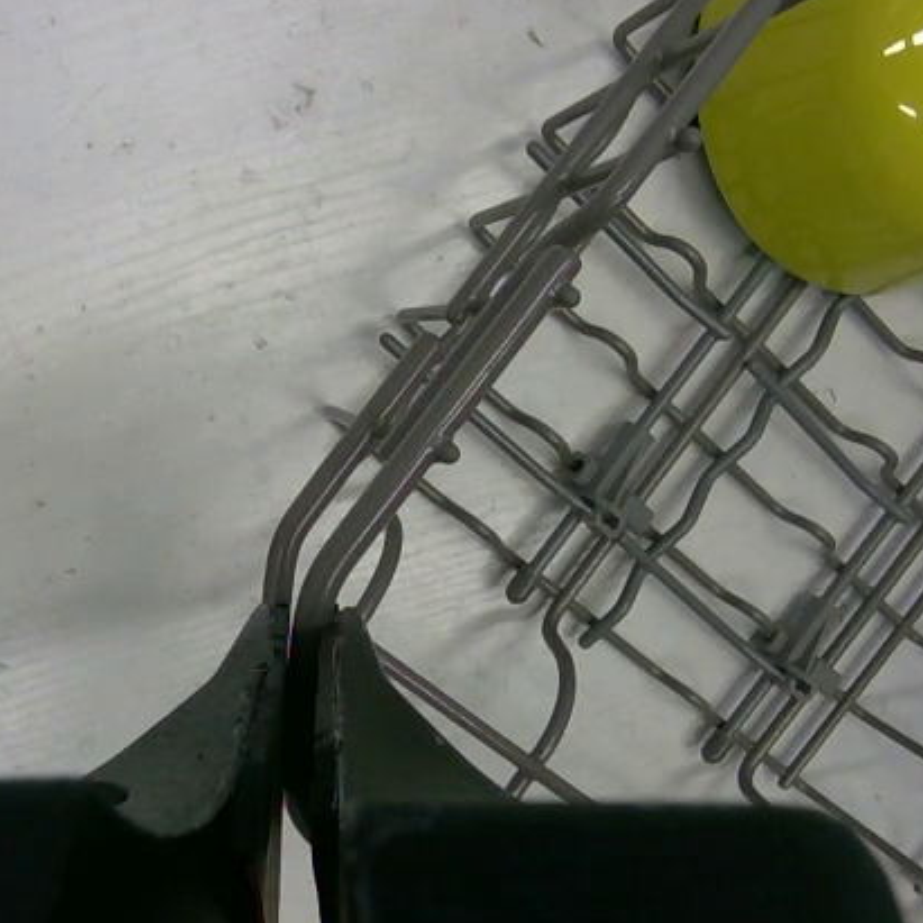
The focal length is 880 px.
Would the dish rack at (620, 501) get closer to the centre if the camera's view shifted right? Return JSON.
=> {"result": "yes"}
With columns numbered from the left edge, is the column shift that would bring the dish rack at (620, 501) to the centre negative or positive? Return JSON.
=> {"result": "negative"}
